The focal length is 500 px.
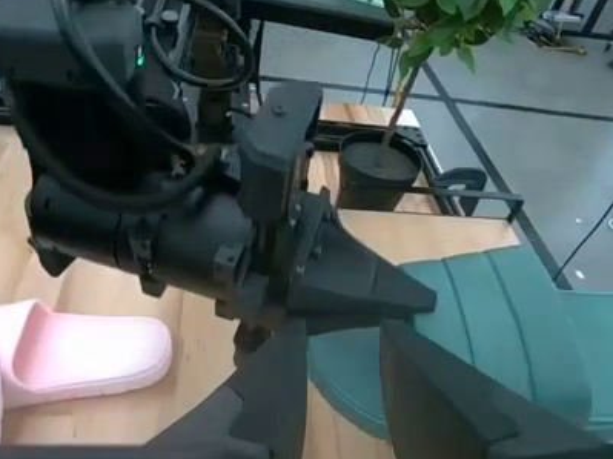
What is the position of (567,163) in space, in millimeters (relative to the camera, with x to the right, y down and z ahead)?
(1385, -349, 2661)

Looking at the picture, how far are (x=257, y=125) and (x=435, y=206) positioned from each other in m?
0.635

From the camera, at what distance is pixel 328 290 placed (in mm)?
233

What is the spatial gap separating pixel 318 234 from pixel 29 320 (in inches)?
14.04

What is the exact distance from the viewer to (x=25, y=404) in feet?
1.454

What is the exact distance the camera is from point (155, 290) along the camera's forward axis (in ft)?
0.859

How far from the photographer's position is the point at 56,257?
10.72 inches

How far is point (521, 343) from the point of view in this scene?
25.3cm

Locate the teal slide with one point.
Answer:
[583, 353]

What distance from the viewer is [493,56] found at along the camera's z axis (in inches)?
144.83

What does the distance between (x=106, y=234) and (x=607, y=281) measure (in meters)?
2.173

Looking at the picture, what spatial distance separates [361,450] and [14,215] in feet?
1.694

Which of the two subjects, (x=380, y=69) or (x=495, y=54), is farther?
(x=495, y=54)

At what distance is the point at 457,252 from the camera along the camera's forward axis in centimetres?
49.9

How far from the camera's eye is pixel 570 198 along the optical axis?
7.900ft

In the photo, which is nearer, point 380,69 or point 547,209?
point 547,209

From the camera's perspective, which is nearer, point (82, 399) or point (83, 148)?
point (83, 148)

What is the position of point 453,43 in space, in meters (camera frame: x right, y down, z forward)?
(0.154, -0.193, 0.528)
